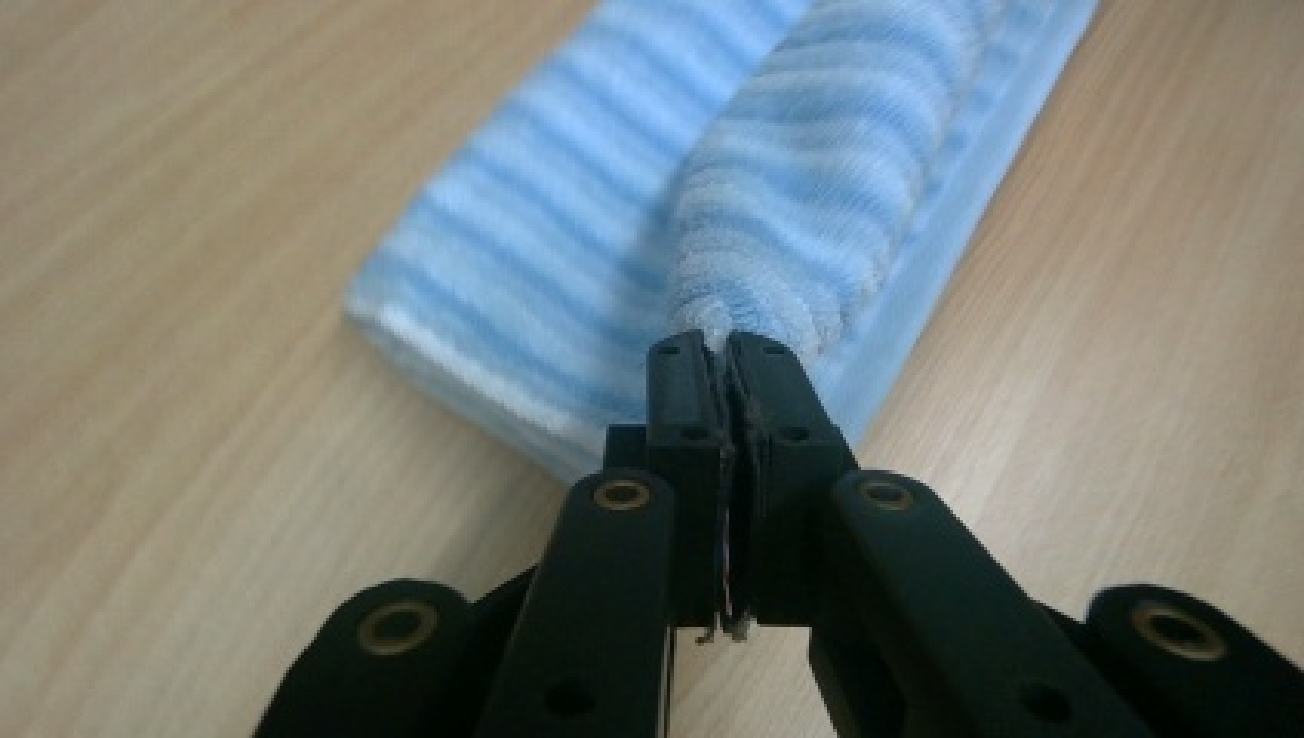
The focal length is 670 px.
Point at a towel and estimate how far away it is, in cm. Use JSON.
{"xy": [730, 173], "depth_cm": 17.6}
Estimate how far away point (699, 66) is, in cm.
20.3
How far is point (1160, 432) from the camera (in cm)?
17.4
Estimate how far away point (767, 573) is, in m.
0.081
